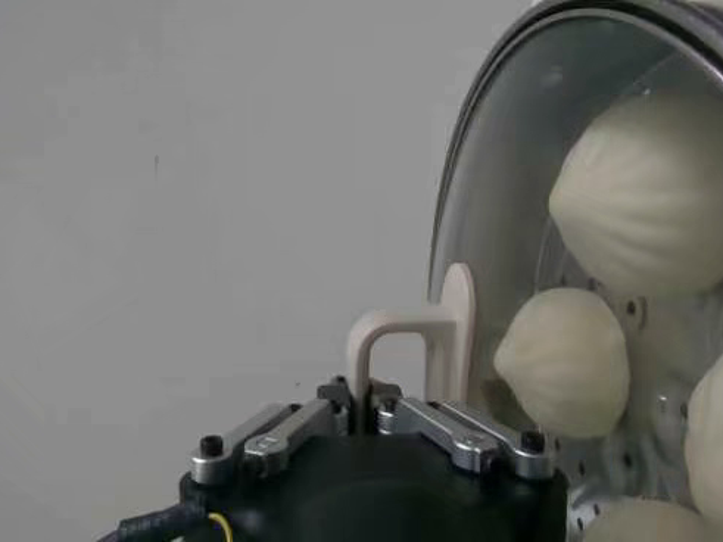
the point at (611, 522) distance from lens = 203 millimeters
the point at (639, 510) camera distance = 199 millimeters
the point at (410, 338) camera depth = 503 millimeters
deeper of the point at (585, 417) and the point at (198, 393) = the point at (198, 393)
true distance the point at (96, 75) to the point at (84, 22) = 50 millimeters
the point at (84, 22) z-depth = 450 millimeters
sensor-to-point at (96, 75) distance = 455 millimeters
